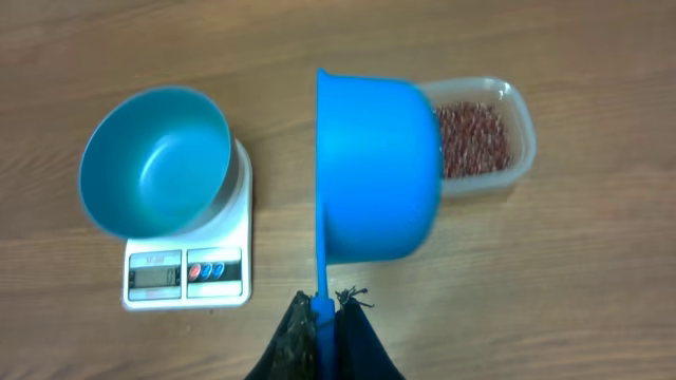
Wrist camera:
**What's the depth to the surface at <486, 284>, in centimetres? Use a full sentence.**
The surface at <486, 284> sits 36.4 cm from the camera.

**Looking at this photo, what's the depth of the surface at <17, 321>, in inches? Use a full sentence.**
In this image, the depth of the surface at <17, 321> is roughly 16.6 in.

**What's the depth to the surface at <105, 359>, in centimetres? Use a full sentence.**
The surface at <105, 359> has a depth from the camera of 39.4 cm.

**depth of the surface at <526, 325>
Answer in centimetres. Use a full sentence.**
Measured from the camera, the surface at <526, 325> is 34.7 cm away.

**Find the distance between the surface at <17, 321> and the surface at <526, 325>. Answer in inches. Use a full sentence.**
The distance of the surface at <17, 321> from the surface at <526, 325> is about 23.4 in.

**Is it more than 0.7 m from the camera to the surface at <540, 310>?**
no

